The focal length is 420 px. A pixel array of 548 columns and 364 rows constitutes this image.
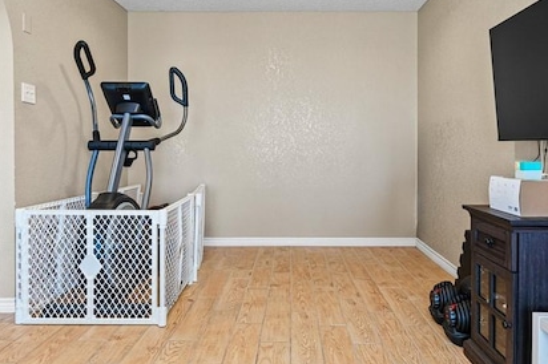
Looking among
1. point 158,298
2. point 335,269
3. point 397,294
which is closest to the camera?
point 158,298

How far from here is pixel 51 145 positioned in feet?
9.59

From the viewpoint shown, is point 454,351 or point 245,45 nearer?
point 454,351

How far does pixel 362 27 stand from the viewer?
13.5ft

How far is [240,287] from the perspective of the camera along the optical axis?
3.03 m

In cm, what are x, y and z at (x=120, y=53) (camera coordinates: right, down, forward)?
(-150, -126, 403)

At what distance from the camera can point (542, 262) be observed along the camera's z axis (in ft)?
5.21

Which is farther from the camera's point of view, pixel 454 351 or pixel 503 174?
pixel 503 174

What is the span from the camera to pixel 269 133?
423 cm

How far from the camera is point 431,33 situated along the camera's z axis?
12.0 ft

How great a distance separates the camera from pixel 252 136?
4232mm

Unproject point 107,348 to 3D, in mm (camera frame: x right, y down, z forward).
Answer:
(-823, 821, 2121)

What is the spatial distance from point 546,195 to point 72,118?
121 inches

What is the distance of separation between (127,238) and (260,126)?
6.89ft

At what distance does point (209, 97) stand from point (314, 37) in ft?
4.02

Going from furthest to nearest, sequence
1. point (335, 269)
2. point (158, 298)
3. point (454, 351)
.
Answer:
1. point (335, 269)
2. point (158, 298)
3. point (454, 351)

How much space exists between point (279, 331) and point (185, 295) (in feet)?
2.83

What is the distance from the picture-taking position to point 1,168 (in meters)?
2.55

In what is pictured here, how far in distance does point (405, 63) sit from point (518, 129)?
7.40ft

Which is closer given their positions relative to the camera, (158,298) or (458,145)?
(158,298)

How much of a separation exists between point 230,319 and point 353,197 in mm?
2173

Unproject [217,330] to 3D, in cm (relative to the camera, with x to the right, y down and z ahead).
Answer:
(-30, 80, 231)

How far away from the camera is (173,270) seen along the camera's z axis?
2.66 m
